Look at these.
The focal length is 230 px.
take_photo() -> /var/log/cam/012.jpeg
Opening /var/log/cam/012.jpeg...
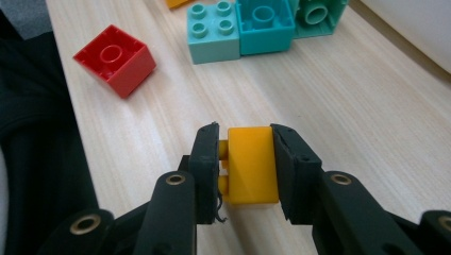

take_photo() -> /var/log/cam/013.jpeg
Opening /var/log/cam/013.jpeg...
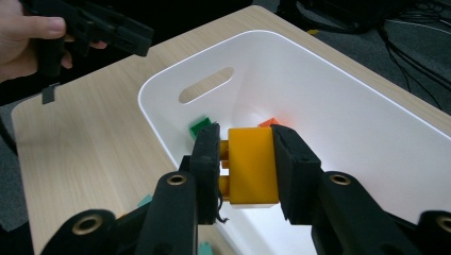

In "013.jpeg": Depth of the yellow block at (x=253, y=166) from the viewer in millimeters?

94 mm

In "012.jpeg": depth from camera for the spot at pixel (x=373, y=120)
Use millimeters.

131 mm

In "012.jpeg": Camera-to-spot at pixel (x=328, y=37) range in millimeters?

156 mm

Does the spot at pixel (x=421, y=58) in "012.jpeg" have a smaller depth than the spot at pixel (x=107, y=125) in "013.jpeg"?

yes

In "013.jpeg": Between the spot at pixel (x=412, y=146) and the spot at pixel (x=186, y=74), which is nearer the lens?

the spot at pixel (x=412, y=146)

